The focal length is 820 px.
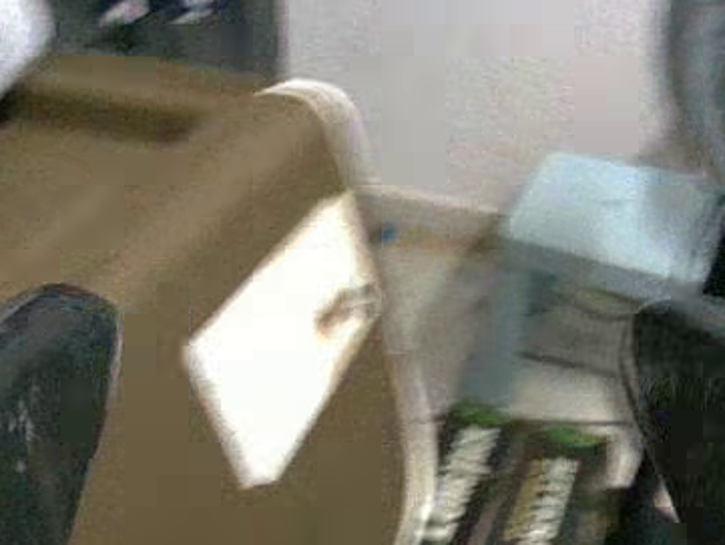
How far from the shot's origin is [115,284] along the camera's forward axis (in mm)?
215

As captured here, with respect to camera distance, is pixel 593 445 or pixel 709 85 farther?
pixel 593 445

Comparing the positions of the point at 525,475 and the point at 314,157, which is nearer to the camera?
the point at 314,157

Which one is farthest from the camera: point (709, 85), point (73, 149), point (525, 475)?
point (525, 475)

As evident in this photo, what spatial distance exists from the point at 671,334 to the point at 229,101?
0.232m

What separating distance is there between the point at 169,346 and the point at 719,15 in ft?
1.311

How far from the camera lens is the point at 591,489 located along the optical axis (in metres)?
0.848

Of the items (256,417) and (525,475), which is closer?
(256,417)

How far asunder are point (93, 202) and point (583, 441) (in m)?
0.752

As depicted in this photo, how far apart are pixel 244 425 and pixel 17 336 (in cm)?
18.9

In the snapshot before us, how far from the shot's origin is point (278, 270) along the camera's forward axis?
281mm

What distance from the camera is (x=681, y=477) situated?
89 mm

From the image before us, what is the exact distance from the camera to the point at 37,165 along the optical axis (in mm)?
279

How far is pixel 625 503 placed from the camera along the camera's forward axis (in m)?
0.844

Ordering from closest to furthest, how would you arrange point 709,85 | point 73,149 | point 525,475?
point 73,149, point 709,85, point 525,475

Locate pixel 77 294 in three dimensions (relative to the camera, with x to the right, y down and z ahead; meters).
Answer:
(-0.034, 0.003, 0.094)

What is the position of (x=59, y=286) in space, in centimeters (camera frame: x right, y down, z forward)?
(-3.6, 0.2, 9.5)

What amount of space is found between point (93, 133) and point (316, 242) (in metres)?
0.093

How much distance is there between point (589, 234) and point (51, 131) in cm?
82.7

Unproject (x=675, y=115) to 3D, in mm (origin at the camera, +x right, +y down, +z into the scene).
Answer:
(191, -95, 508)

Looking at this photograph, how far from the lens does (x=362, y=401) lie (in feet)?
1.110

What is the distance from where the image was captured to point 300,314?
0.294m

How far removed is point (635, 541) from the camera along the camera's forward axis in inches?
34.41
